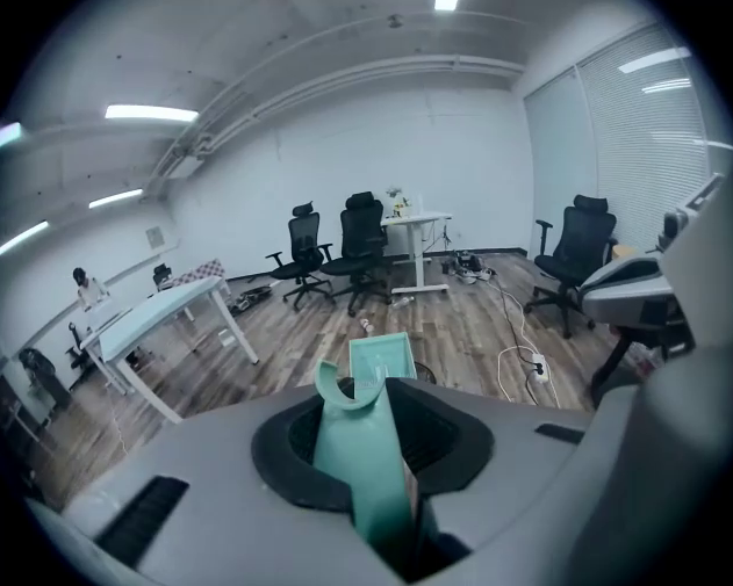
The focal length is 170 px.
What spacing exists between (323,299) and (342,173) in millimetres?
2012

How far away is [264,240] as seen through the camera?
325.1 cm

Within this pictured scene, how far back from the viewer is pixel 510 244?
2.408 meters

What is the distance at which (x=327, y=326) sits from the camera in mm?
1571

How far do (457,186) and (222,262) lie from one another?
533.4 cm

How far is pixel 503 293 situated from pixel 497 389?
116.9cm

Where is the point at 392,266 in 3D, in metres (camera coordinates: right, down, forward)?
(0.395, -0.414, 2.668)

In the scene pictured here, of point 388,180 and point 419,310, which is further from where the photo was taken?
point 388,180

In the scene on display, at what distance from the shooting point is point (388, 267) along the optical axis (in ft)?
8.682

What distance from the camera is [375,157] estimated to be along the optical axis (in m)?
2.238

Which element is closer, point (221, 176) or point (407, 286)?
point (407, 286)

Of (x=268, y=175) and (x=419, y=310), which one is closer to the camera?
(x=419, y=310)

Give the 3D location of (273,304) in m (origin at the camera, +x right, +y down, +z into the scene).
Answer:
(-1.253, 0.156, 2.205)

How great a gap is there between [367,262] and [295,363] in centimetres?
101.8

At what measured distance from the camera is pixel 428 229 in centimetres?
260.4

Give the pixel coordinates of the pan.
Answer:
(381, 359)

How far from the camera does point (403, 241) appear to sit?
2771 millimetres

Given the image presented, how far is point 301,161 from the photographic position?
95.87 inches
